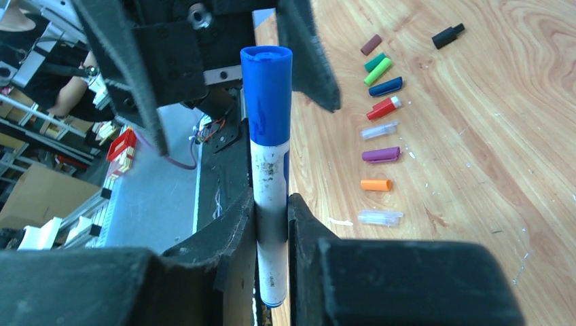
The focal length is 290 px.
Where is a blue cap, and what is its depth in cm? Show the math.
Location: (390, 86)
Edges: (369, 94), (402, 82)
Size in pixels = √((402 − 369)² + (94 − 82)²) = 35 px
Physical size ≈ 4.2 cm
Distance from the camera = focal length × physical size / size in pixels = 290 × 4.2 / 35 = 34.8 cm
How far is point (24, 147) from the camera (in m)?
4.295
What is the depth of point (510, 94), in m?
0.275
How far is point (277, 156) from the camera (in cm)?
10.7
